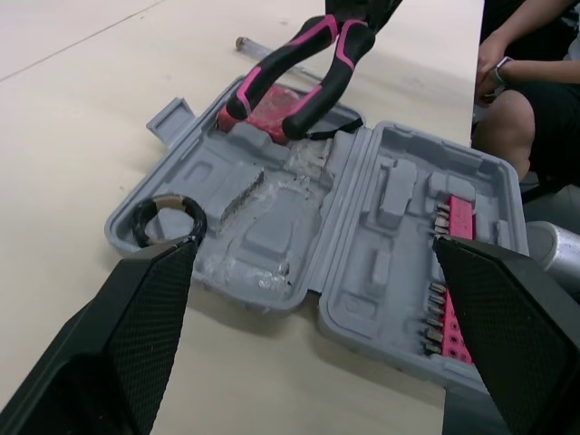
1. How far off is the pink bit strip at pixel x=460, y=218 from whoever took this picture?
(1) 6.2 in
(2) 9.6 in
2
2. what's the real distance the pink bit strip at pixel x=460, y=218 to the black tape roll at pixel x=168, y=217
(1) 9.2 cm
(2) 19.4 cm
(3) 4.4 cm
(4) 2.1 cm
2
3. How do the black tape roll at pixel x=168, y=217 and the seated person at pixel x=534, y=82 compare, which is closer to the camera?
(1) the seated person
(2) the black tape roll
2
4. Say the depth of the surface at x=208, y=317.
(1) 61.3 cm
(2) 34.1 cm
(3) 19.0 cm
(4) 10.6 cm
3
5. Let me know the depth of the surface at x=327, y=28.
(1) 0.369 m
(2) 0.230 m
2
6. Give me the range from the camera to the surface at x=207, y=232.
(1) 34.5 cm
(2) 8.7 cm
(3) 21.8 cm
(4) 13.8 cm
3
